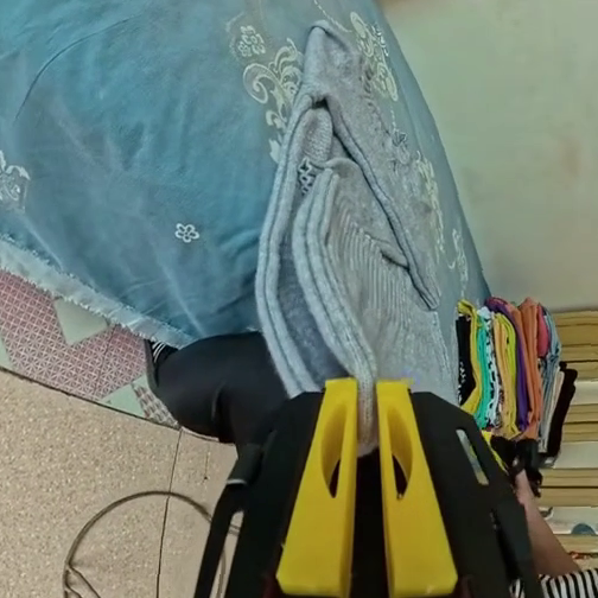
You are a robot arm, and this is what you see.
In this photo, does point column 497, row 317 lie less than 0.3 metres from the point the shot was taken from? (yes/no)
No.
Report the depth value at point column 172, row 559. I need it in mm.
Around 466 millimetres.
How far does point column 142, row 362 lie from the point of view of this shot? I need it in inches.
Around 21.3 inches.
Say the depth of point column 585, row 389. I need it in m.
Around 1.032 metres.
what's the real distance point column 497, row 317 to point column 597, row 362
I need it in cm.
Around 93.1 centimetres.
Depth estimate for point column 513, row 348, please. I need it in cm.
Around 60.3 centimetres.
